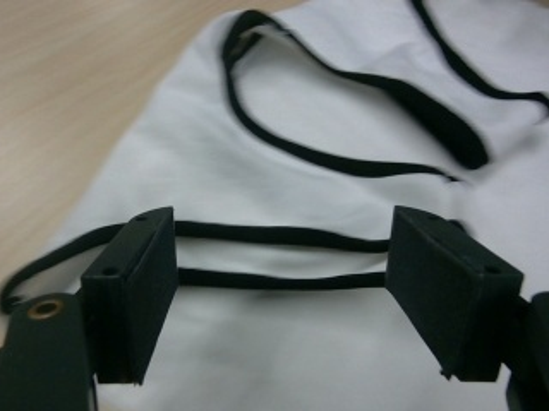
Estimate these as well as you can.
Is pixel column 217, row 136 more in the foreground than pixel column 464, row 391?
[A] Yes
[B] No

[B] No

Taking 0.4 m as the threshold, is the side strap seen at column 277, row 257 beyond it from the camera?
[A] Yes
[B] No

[B] No

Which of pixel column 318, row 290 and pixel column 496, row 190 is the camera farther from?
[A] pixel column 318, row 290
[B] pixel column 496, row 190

[B] pixel column 496, row 190

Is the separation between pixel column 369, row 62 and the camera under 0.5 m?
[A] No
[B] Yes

[B] Yes

